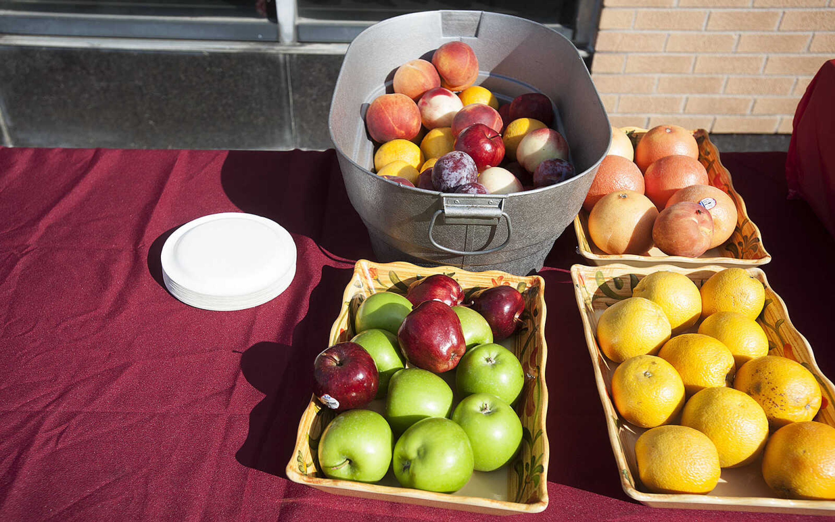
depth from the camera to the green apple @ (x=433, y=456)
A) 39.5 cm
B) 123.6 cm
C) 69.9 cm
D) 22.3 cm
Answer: C) 69.9 cm
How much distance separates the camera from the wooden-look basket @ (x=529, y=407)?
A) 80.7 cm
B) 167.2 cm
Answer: A) 80.7 cm
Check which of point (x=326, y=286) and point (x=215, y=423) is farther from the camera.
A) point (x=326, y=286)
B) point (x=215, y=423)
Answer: A) point (x=326, y=286)
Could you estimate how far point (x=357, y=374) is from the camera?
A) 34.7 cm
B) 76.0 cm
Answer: B) 76.0 cm
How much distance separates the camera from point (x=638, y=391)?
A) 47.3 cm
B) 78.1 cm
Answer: B) 78.1 cm
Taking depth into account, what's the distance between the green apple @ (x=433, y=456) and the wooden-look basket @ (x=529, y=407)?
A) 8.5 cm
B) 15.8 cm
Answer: B) 15.8 cm
